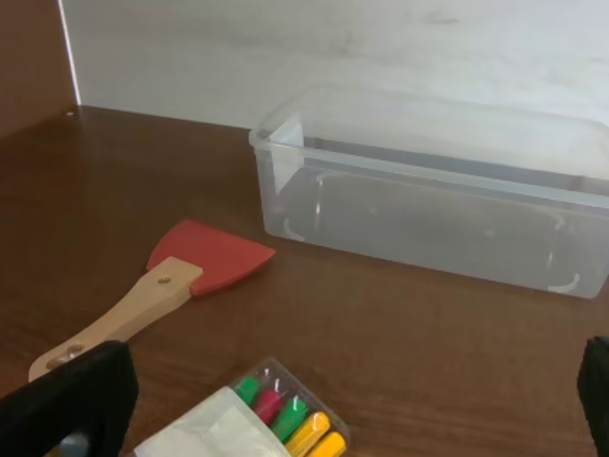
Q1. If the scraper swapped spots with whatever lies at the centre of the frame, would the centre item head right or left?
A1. left

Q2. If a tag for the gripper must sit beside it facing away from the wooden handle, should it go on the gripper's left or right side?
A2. right

